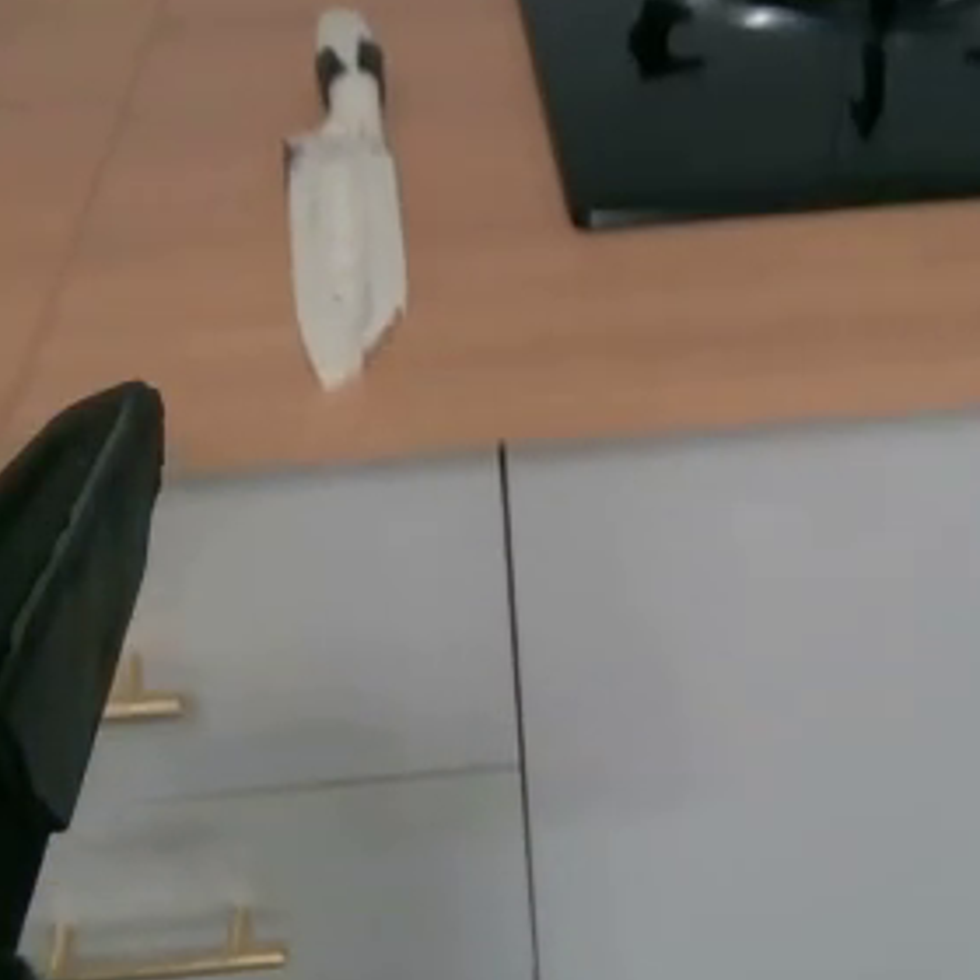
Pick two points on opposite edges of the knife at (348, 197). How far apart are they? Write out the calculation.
True size ≈ 4.1 cm
Endpoints: (289, 202), (397, 194)
Apparent size = √((397 − 289)² + (202 − 194)²) = 108 px
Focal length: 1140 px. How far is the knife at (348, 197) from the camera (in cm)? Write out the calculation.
Depth = focal length × true size ÷ apparent size = 1140 × 4.1 ÷ 108 = 43.3 cm
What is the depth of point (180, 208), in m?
0.453
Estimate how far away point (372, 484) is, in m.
0.420
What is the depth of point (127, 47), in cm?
55.6
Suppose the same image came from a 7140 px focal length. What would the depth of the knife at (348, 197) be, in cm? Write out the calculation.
Depth = focal length × true size ÷ apparent size = 7140 × 4.1 ÷ 108 = 271.1 cm
